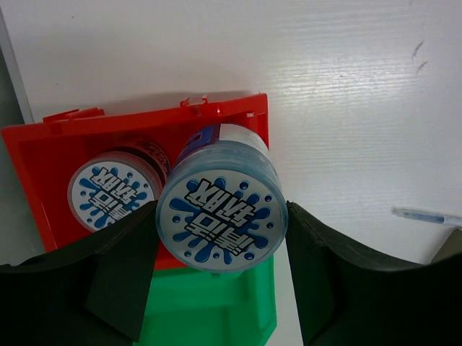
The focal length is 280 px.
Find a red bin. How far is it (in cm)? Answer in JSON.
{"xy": [43, 155], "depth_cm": 19.9}
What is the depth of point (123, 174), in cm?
19.9
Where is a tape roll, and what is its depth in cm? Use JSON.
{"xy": [220, 216], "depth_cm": 13.2}
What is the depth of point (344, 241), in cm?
9.0
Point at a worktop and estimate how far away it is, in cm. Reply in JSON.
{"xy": [361, 86], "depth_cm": 26.5}
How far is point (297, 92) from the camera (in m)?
0.262
